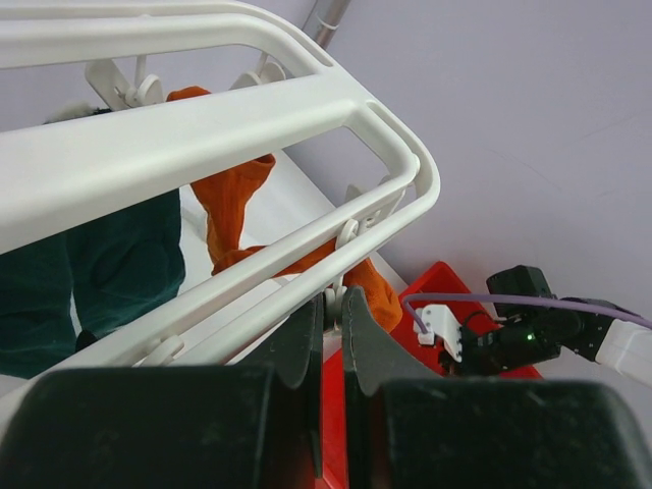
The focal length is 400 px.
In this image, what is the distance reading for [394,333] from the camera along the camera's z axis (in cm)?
66.4

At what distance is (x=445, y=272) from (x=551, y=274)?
0.171 meters

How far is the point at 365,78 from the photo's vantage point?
67.3cm

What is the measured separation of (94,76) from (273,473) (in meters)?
0.180

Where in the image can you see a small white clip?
(347,232)

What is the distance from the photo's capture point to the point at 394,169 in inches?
6.84

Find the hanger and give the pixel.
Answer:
(204, 122)

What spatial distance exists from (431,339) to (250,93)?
45.2 centimetres

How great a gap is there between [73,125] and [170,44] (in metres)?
0.076

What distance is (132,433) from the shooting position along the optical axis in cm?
3.1

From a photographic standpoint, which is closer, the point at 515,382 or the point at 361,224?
the point at 515,382

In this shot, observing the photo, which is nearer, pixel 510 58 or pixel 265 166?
pixel 265 166

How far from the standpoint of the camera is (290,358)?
0.270ft

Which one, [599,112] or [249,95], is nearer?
[249,95]

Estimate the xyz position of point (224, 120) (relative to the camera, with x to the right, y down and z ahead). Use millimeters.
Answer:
(-35, -41, 132)

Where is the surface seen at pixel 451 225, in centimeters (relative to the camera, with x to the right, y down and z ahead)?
(21.2, -3.4, 69.8)

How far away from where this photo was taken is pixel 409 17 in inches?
23.40

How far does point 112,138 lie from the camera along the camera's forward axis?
11.2 cm

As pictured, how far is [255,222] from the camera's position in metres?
0.649
